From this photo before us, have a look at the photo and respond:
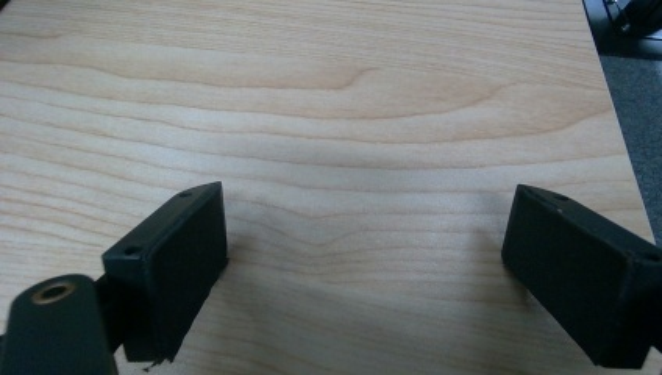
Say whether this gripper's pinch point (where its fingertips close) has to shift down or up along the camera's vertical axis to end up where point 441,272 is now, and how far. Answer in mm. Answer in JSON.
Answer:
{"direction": "down", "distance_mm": 18}

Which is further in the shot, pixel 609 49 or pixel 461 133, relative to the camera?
pixel 609 49

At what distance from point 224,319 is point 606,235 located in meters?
0.09

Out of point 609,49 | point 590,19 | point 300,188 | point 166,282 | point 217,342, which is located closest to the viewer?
point 166,282

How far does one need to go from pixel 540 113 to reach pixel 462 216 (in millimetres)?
55

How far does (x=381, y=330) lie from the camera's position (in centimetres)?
9.1

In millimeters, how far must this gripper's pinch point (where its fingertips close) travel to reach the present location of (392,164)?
19

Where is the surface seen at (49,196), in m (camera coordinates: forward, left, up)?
(0.110, 0.092, -0.003)

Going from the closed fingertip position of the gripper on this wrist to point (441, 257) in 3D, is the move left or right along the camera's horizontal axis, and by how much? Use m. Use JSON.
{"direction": "right", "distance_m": 0.024}

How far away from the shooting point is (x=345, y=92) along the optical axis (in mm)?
130

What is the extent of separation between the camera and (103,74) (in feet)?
0.44

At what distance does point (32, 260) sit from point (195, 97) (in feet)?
0.24

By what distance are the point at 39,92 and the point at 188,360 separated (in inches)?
4.71

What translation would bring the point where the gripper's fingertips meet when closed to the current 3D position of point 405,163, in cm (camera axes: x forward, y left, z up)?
(0.3, -1.6, 1.5)

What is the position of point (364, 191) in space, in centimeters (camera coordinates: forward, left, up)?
(11.0, -1.1, -0.1)

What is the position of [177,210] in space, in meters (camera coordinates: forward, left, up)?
(0.073, 0.033, -0.005)

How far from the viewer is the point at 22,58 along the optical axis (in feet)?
0.46

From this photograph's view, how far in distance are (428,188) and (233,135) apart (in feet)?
0.23

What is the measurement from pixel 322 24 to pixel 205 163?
3.19 inches

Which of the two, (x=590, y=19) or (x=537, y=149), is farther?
(x=590, y=19)

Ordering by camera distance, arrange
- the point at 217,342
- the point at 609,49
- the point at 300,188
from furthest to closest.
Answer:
the point at 609,49
the point at 300,188
the point at 217,342

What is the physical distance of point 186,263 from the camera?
0.07 m

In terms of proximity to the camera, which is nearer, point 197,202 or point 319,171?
point 197,202

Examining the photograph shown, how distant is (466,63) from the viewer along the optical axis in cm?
13.6

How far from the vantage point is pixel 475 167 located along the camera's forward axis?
11.4cm

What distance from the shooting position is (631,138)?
0.85m

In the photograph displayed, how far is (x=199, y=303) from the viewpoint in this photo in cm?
7.6
